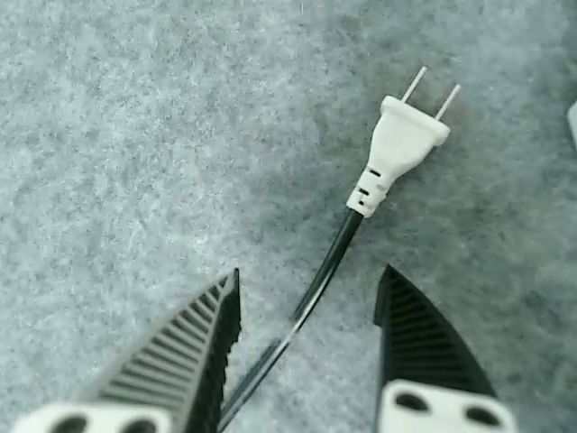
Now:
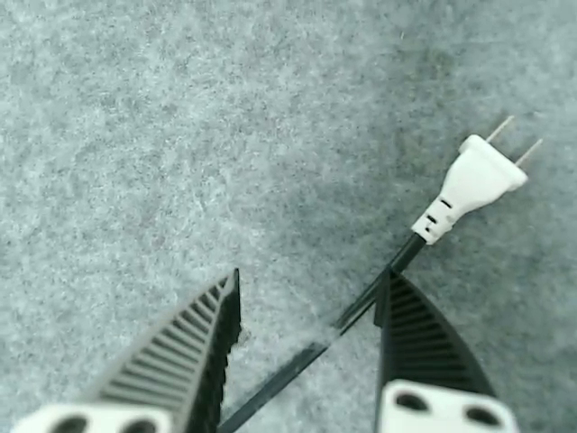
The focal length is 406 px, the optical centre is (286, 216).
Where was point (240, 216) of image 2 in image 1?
[180, 227]
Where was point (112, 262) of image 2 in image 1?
[67, 299]
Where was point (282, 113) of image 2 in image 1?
[200, 114]
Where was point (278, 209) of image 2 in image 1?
[215, 212]
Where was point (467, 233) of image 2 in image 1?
[407, 197]
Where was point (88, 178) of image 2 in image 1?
[28, 219]
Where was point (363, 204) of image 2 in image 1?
[298, 189]
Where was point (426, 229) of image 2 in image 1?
[360, 203]
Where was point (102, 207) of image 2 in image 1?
[47, 246]
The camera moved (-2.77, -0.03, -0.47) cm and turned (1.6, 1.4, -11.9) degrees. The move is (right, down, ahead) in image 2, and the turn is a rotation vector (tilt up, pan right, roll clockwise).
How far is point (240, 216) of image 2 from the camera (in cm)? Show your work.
Same point in image 1: (180, 227)
Lens distortion: small
With the camera's turn undone = (180, 227) rotated by (-1.6, -1.4, 11.9) degrees = (168, 215)
Parallax in x = 168 - 240 = -72 px
Pixels from centre = 168 - 286 = -118 px
Depth = (focal length * move right - pixels from centre * move ahead) / parallax = (406 * (-2.77) - (-118) * (-0.47)) / (-72) = (-1124.62 - 55.46) / (-72) = -1180.08 / (-72) = 16.4 cm
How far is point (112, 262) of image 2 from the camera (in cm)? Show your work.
Same point in image 1: (67, 299)
Lens distortion: small
With the camera's turn undone = (67, 299) rotated by (-1.6, -1.4, 11.9) degrees = (39, 263)
Parallax in x = 39 - 112 = -73 px
Pixels from centre = 39 - 286 = -247 px
Depth = (focal length * move right - pixels from centre * move ahead) / parallax = (406 * (-2.77) - (-247) * (-0.47)) / (-73) = (-1124.62 - 116.09) / (-73) = -1240.71 / (-73) = 17.0 cm
